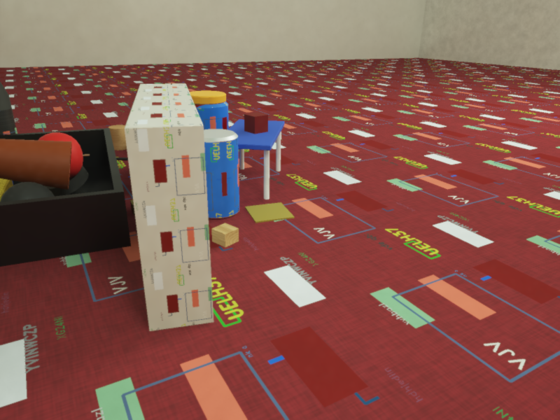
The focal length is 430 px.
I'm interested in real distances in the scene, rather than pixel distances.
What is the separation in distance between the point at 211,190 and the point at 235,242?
0.093 metres

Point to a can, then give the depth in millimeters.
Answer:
(222, 173), 607 millimeters

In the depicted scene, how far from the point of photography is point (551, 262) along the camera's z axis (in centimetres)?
53.6

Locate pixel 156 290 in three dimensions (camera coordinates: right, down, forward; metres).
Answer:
(-0.111, 0.072, 0.387)

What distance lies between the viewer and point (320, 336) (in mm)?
400

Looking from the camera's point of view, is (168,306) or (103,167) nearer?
(168,306)

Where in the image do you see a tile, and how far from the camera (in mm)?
(269, 212), 660 mm

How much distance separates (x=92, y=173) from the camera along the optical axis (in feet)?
2.681

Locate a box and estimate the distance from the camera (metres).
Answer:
[171,205], 0.360 metres

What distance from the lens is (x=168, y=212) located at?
36.2cm

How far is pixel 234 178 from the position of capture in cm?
62.4

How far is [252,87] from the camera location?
6.641ft

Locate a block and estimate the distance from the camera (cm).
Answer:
[225, 234], 55.0 cm

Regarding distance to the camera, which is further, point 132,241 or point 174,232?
point 132,241

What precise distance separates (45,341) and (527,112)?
5.395 ft

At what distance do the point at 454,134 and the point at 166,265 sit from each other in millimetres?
1021

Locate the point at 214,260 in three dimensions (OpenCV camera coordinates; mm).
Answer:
(-80, 61, 527)

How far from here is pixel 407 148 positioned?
1036 millimetres

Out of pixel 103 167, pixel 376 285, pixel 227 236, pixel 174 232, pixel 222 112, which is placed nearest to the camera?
pixel 174 232

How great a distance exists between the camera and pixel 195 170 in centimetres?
35.4

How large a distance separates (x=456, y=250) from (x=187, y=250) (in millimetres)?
358
